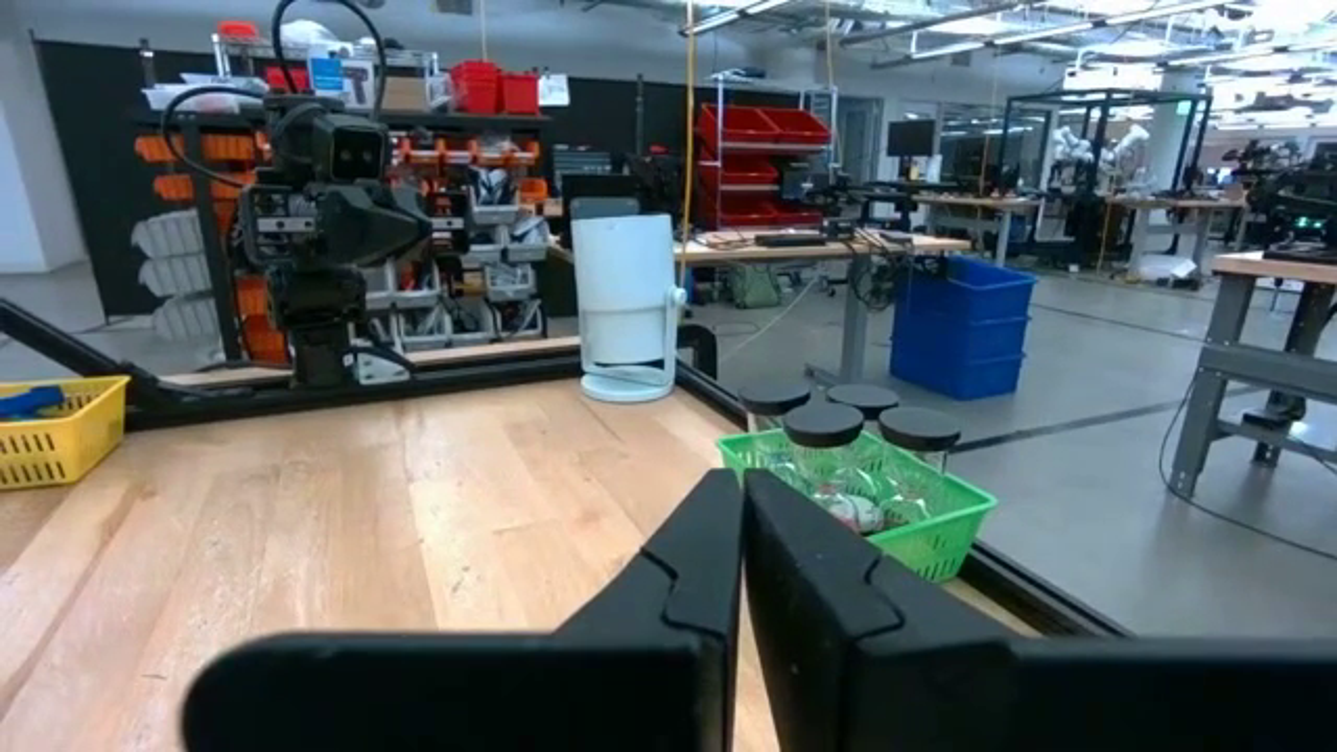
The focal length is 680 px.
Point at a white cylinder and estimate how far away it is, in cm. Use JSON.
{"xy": [623, 243], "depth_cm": 66.8}
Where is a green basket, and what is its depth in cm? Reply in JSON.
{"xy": [926, 544], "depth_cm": 38.2}
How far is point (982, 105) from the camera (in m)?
5.076
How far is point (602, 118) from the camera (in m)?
3.790
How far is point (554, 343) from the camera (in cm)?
83.4
